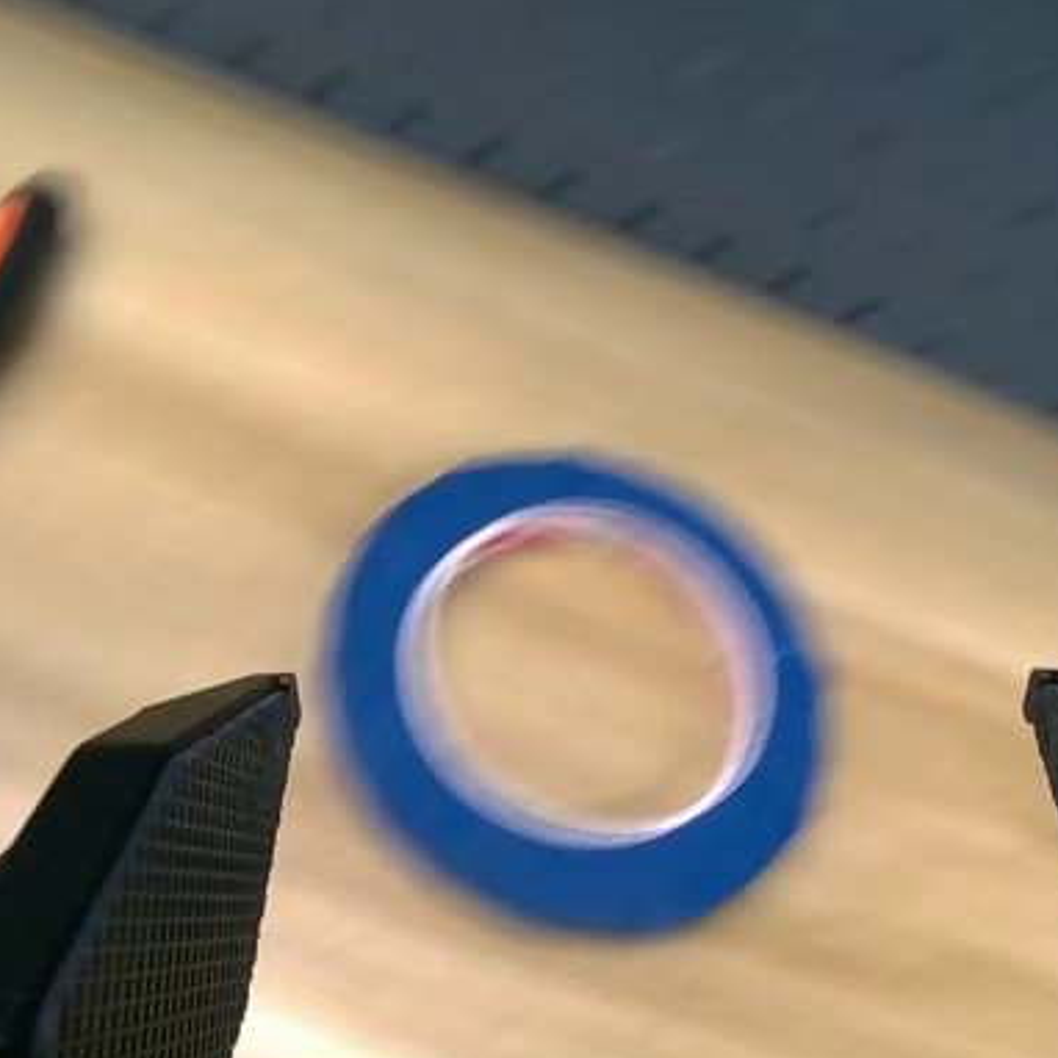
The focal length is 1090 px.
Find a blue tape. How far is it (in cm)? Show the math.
Location: (652, 876)
Endpoints: (361, 550), (794, 839)
Size in pixels = sqrt((794 - 361)^2 + (839 - 550)^2) = 521 px
Real size: about 11.7 cm
Depth = focal length * real size / size in pixels = 1090 * 11.7 / 521 = 24.5 cm
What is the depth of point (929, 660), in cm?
28.5
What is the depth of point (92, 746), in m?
0.08
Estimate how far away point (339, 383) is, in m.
0.27
